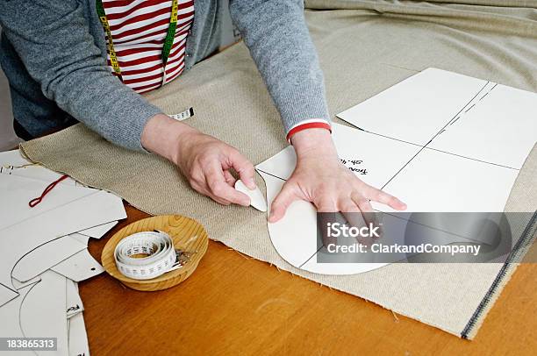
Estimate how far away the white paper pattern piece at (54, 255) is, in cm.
80.9
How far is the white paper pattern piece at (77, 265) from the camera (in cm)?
79.5
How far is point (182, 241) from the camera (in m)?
0.795
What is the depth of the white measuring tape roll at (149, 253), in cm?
75.0
